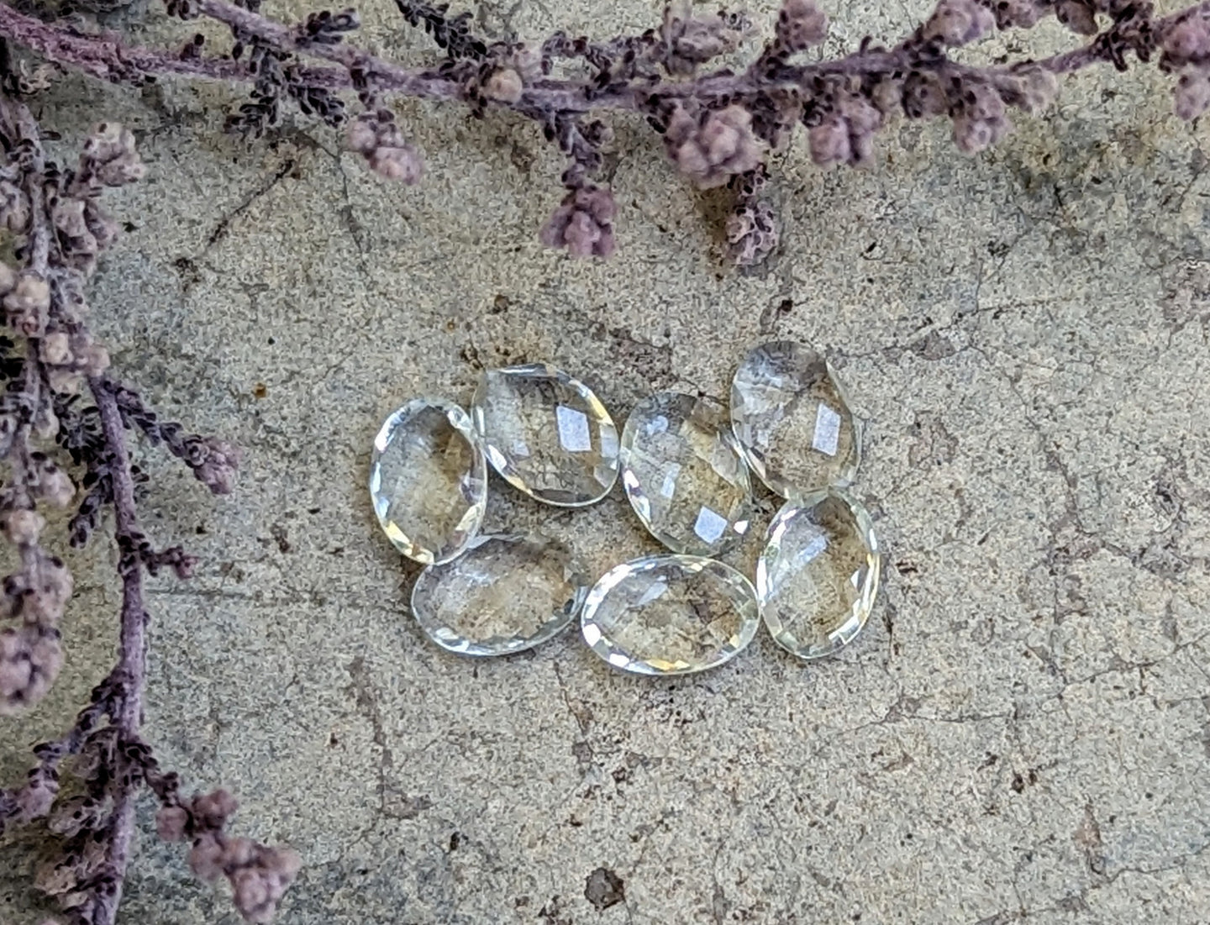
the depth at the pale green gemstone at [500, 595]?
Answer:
The pale green gemstone at [500, 595] sits about 4.9 inches away.
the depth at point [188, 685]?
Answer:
Point [188, 685] sits about 4.9 inches away.
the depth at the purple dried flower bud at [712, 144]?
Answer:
The purple dried flower bud at [712, 144] sits about 4.3 inches away.
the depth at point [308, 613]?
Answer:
Point [308, 613] sits about 4.9 inches away.
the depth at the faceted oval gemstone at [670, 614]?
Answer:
The faceted oval gemstone at [670, 614] sits about 4.9 inches away.
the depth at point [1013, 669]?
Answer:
Point [1013, 669] sits about 4.9 inches away.
